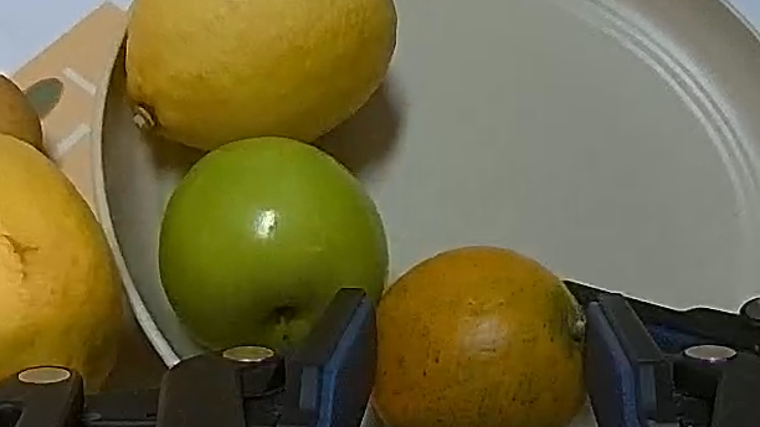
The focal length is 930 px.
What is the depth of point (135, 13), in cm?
19.8
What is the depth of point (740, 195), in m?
0.260
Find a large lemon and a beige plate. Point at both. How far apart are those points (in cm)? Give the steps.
Large lemon: pixel (265, 20), depth ≈ 19.2 cm
Beige plate: pixel (575, 109), depth ≈ 26.4 cm
Difference across the image ≈ 7.5 cm
Depth difference = 26.4 − 19.2 = 7.2 cm
Straight-line distance = √(difference across the image² + depth difference²) = √(7.5² + 7.2²) = 10.4 cm
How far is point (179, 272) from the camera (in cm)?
16.8
